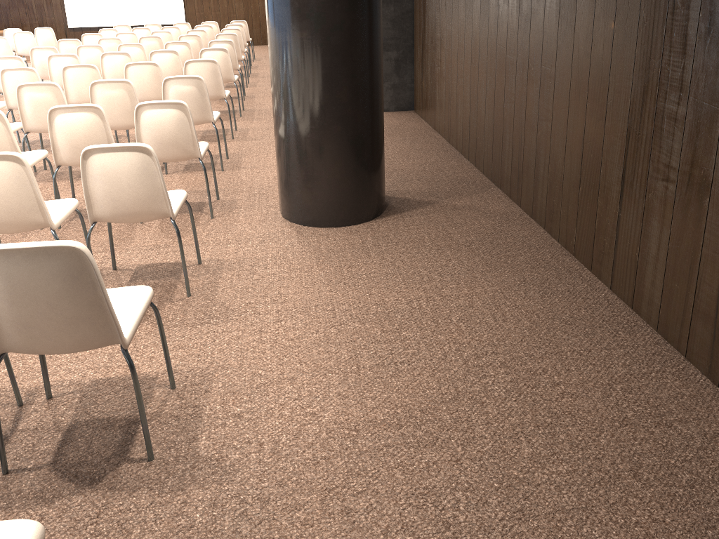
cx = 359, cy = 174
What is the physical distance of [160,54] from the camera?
7549 mm

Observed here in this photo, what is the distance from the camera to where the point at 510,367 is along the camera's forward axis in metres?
2.69

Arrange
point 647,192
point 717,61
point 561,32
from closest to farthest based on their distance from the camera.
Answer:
1. point 717,61
2. point 647,192
3. point 561,32

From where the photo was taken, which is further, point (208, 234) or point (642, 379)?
point (208, 234)

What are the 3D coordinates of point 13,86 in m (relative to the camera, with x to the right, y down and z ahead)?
(-3.52, -0.90, 6.27)

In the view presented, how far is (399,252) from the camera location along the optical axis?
3.86 metres

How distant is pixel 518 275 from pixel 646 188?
902 millimetres

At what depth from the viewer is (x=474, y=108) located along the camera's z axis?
5487mm

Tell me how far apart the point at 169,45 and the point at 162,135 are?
192 inches

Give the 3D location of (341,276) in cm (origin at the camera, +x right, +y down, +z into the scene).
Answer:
(-10, 59, 357)

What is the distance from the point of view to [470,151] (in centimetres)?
567

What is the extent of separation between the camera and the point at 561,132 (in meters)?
3.80

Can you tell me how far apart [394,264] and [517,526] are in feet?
6.19

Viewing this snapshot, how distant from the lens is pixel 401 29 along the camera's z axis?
7711mm

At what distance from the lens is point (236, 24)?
12148 millimetres

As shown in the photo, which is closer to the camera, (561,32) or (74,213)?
(561,32)

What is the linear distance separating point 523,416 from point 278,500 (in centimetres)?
98

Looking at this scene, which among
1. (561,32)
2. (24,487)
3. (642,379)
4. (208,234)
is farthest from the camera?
(208,234)

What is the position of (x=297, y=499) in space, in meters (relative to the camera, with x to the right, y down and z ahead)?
(-0.21, 1.08, 2.04)

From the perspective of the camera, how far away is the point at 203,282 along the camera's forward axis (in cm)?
354

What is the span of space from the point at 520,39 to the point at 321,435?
10.1 feet

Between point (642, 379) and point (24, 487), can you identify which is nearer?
point (24, 487)

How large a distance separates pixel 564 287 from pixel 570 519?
1.58m
